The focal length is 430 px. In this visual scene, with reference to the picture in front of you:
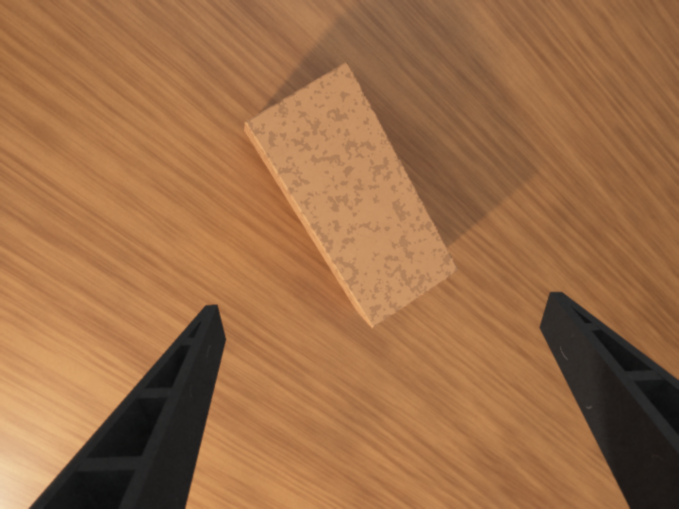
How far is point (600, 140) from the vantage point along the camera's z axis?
27.6 cm

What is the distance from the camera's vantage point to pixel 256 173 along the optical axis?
9.20 inches

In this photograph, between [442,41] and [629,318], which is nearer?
[442,41]

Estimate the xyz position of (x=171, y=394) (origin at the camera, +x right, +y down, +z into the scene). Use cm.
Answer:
(-3.3, 2.8, 8.6)

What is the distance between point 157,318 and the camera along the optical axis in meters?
0.234

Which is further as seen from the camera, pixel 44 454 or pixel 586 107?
pixel 586 107

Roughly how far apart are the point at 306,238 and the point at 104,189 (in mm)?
106

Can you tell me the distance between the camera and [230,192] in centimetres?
23.2

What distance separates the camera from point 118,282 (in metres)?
0.227

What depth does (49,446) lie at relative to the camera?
23.2 centimetres

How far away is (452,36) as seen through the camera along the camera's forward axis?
0.805 feet

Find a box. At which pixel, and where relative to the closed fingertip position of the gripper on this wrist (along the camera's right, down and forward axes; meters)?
(352, 194), offset (-0.005, -0.046, 0.096)

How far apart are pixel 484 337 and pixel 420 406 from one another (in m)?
0.061

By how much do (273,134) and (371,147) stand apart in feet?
0.156

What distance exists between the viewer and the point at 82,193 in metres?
0.217

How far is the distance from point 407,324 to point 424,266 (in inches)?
2.17

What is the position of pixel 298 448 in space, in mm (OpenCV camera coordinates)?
(-25, 118, 264)

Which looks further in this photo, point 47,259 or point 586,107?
point 586,107
